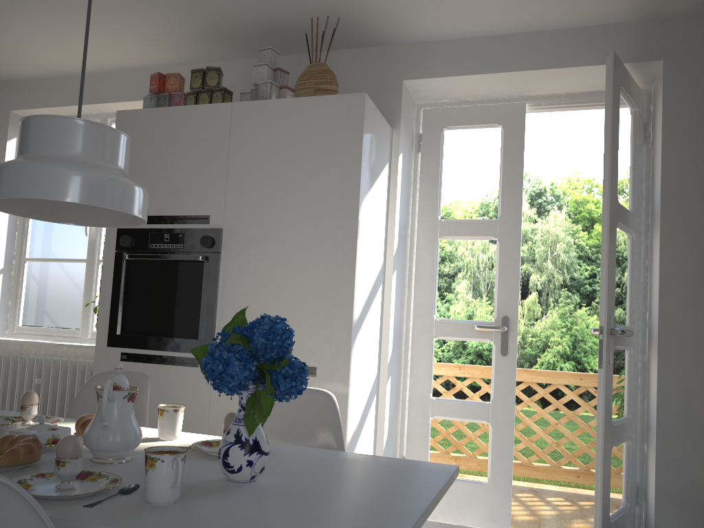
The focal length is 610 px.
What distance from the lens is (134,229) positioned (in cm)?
310

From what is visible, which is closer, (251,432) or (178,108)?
(251,432)

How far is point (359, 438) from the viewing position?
2860 mm

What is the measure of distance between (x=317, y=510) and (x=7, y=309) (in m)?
3.82

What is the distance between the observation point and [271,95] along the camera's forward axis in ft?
9.79

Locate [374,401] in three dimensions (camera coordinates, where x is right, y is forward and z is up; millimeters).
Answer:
(113, 3089, -578)

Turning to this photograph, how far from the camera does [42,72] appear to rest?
3.97 m

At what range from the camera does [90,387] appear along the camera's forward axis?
227 cm

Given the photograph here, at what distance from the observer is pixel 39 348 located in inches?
153

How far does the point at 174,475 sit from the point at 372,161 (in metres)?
2.10

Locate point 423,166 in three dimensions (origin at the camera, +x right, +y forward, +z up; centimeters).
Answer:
(41, 353, 71)

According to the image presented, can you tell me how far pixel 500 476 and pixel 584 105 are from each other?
2.05 m

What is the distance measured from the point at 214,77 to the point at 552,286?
983cm

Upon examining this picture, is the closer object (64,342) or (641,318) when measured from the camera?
(641,318)

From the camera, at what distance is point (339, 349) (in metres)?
2.72

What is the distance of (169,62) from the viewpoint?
3714 mm

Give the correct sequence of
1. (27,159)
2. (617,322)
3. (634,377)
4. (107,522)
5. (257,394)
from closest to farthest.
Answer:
(107,522) < (257,394) < (27,159) < (634,377) < (617,322)

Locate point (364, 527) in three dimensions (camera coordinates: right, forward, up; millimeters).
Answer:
(22, 1034, -407)

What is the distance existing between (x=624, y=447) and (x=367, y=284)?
1491mm

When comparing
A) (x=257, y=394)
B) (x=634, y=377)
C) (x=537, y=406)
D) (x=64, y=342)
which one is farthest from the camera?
(x=537, y=406)

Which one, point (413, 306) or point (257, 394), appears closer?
point (257, 394)

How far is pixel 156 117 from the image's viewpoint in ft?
10.3

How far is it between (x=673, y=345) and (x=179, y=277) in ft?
7.70
